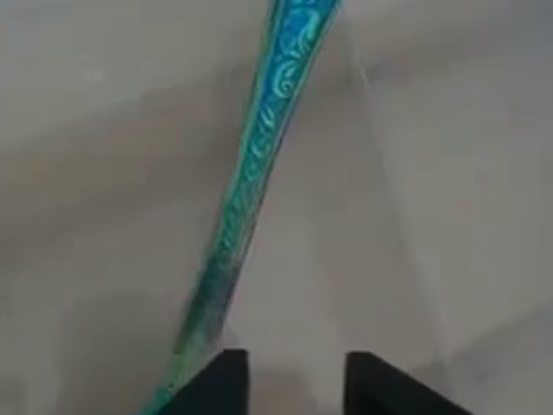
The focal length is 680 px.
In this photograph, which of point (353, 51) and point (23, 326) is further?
point (353, 51)

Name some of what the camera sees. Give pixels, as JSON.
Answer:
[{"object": "teal-handled iridescent purple spoon", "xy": [255, 182]}]

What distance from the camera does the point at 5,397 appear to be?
13.8 cm

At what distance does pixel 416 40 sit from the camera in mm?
187

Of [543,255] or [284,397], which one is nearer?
[284,397]

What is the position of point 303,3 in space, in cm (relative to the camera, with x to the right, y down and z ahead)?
(0.4, -3.4, 11.6)

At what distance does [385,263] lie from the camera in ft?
0.56

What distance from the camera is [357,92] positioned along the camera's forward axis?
17.9 centimetres

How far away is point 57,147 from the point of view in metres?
0.15

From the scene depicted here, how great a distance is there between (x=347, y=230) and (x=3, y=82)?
0.291 feet

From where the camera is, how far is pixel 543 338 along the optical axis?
180 millimetres

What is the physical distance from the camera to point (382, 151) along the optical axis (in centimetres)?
17.8

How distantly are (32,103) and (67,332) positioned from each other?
0.05m

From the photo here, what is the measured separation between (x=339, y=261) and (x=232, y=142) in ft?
0.13

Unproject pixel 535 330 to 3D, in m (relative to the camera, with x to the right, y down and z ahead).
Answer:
(0.069, 0.033, 0.180)

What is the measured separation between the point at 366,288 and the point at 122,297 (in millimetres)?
60

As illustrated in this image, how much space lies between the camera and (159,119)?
163mm

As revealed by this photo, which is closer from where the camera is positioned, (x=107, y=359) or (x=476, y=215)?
(x=107, y=359)
